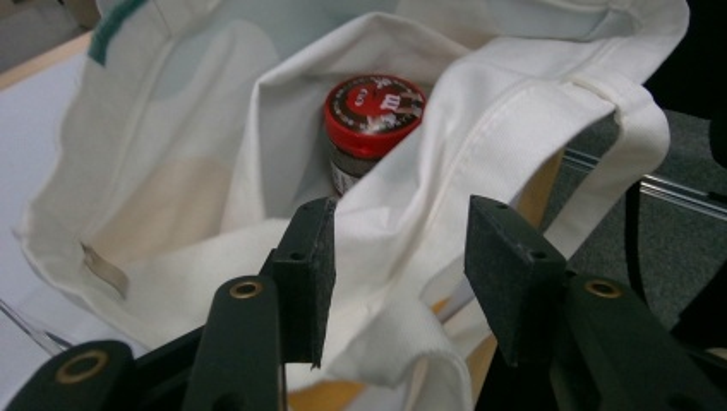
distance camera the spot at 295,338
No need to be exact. 8 cm
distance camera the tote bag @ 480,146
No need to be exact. 16 cm
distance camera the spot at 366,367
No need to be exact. 14 cm
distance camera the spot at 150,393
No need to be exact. 6 cm
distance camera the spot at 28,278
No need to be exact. 24 cm
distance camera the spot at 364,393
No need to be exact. 19 cm
